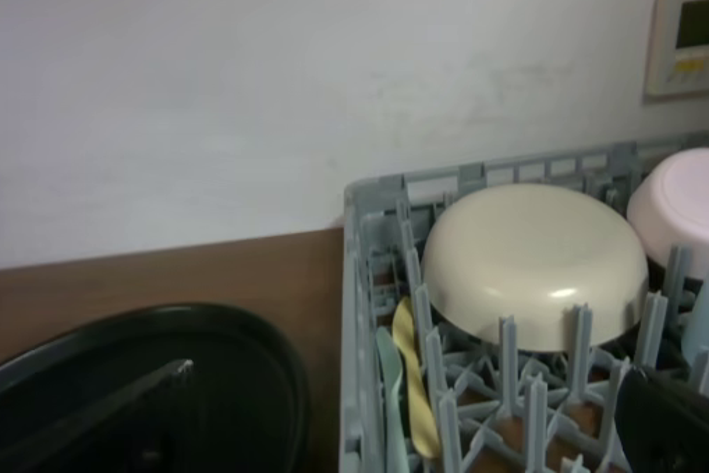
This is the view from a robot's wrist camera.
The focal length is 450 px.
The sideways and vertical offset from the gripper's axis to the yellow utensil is 9 millimetres to the right and 188 millimetres down.
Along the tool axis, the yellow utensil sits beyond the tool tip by 149 millimetres.
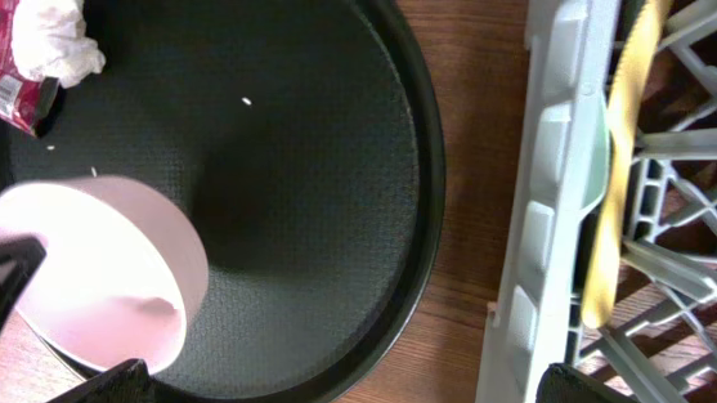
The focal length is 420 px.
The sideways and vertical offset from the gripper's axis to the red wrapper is 238 millimetres to the left and 34 millimetres up.
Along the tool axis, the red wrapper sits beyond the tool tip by 238 millimetres.
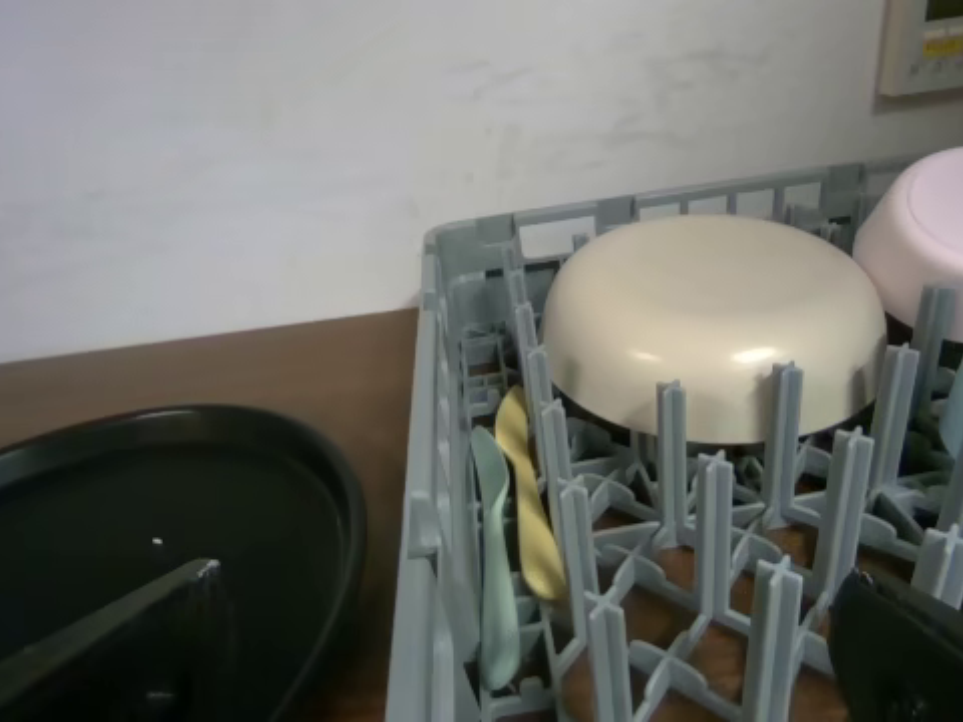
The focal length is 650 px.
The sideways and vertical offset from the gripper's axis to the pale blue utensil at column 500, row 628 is 13 millimetres to the left and 135 millimetres down.
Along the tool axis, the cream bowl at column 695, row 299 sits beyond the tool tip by 249 millimetres.
